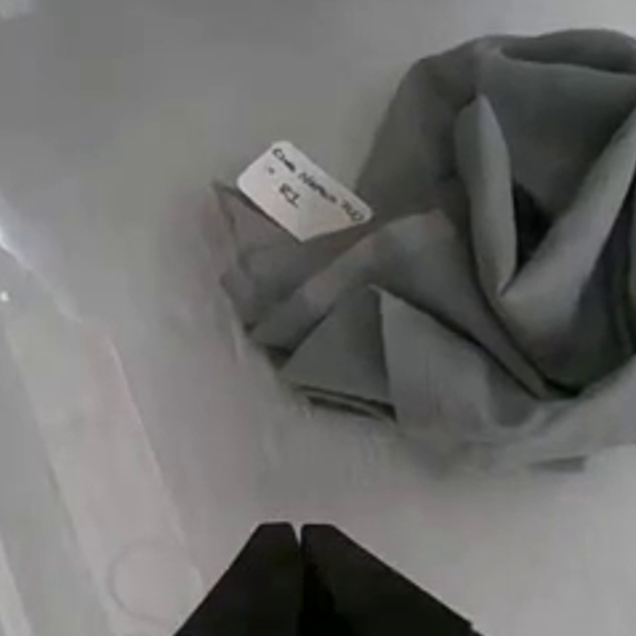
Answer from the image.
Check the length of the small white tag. Around 4 cm.
